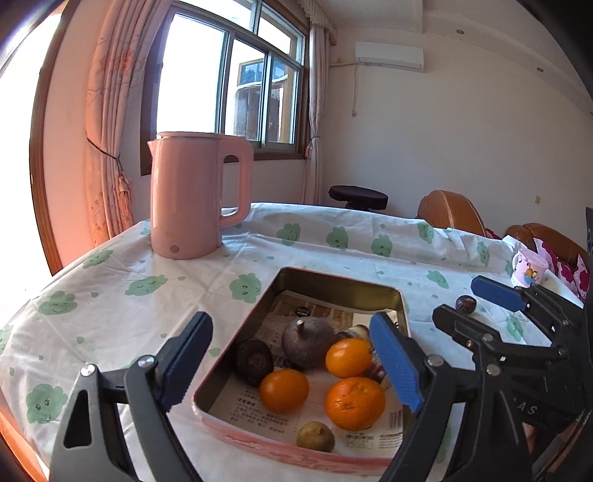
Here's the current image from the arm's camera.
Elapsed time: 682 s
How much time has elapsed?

The elapsed time is 682 s.

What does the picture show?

A tray of fruit and a pink pitcher sit on a table with a patterned cloth, with gripper jaws in the foreground and a window behind.

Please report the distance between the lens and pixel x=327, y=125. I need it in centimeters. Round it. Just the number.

230

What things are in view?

Gripper jaws, a tray, orange fruits, dark round items, a pink pitcher, a patterned tablecloth, a window, curtains, an air conditioner and brown chairs.

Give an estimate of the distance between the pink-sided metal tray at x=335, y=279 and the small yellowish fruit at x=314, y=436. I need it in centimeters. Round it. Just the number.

18

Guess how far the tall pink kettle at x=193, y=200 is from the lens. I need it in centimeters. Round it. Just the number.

34

